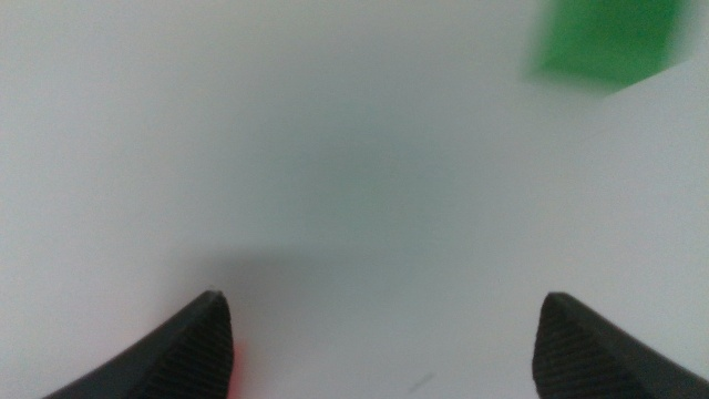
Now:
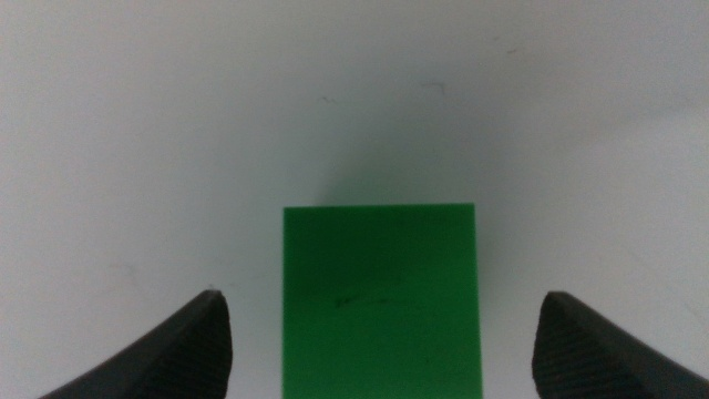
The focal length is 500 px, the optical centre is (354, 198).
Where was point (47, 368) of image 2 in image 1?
[339, 61]
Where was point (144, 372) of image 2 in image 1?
on the gripper
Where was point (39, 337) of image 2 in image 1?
[337, 41]
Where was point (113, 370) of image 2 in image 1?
on the gripper
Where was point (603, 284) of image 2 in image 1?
[678, 76]
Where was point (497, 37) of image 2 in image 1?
out of view
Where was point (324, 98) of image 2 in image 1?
out of view
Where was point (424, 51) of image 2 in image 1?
out of view
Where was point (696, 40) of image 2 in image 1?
out of view
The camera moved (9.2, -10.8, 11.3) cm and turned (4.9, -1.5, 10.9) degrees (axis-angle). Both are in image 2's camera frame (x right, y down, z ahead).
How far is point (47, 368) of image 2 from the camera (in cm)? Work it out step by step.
In image 1: (339, 61)
Lens distortion: small
With the camera's turn undone = (339, 61) rotated by (-4.9, 1.5, -10.9) degrees = (331, 110)
Shift in x = 331 - 47 = 284 px
Pixels from centre = 331 - 354 = -23 px
Depth = (focal length * move right - pixels from centre * move ahead) / shift = (500 * 9.2 - (-23) * 11.3) / 284 = (4600 - (-259.9)) / 284 = 4859.9 / 284 = 17.1 cm
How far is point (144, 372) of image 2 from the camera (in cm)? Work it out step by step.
In image 1: it moves with the camera, so can't triangulate
Depth ~ 8.0 cm
